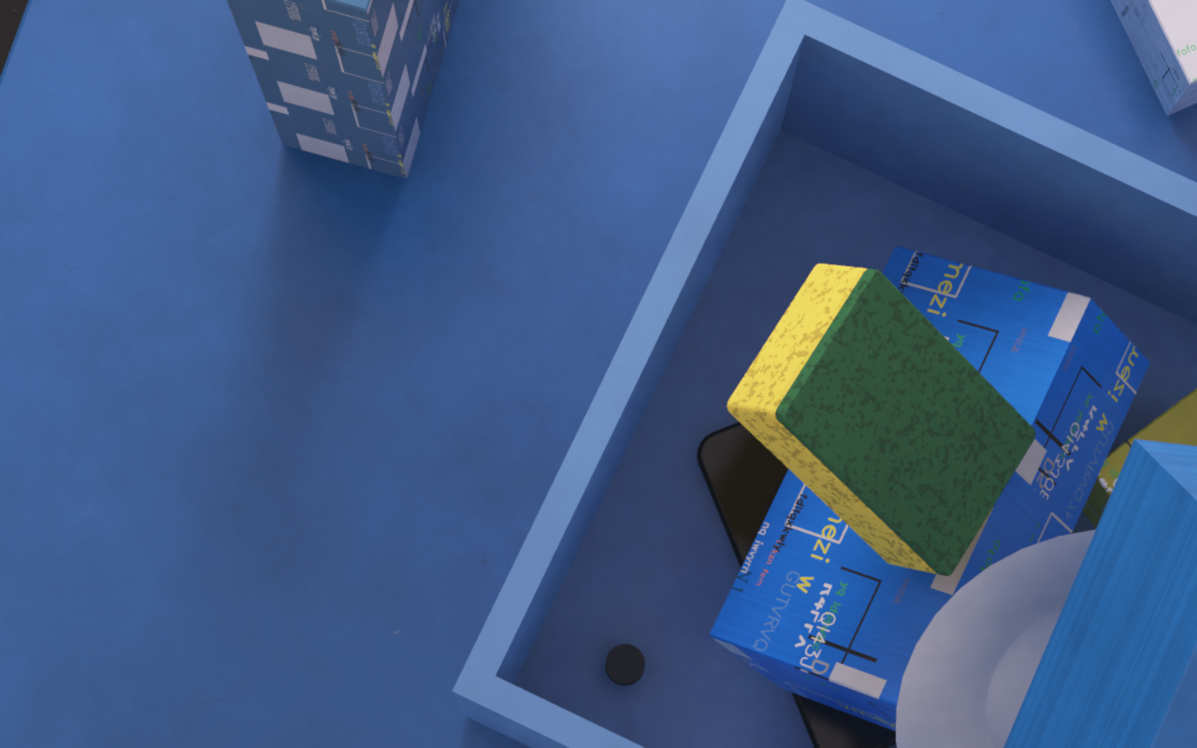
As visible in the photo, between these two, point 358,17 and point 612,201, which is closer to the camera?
point 358,17

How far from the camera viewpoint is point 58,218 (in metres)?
1.52

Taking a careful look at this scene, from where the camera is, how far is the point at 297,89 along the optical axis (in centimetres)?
140.2

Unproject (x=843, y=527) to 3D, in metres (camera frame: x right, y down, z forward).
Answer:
(0.098, 0.062, 1.405)

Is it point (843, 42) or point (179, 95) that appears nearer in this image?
point (843, 42)

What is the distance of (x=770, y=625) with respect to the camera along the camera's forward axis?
4.603 ft

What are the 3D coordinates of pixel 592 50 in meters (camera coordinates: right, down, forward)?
(-0.003, -0.141, 1.532)

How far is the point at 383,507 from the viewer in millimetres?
1501

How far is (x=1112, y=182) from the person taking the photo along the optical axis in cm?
135.8

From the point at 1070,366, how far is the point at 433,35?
0.30 meters

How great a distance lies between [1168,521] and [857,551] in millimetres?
201

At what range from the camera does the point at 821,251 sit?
1516mm

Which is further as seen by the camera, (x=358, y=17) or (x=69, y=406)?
(x=69, y=406)

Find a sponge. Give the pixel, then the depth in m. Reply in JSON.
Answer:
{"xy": [882, 418], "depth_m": 1.318}

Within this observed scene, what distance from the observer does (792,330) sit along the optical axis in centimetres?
132.0

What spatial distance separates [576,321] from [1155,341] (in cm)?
25.0

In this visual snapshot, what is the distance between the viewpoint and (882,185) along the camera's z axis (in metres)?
1.52

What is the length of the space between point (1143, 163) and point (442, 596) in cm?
35.8
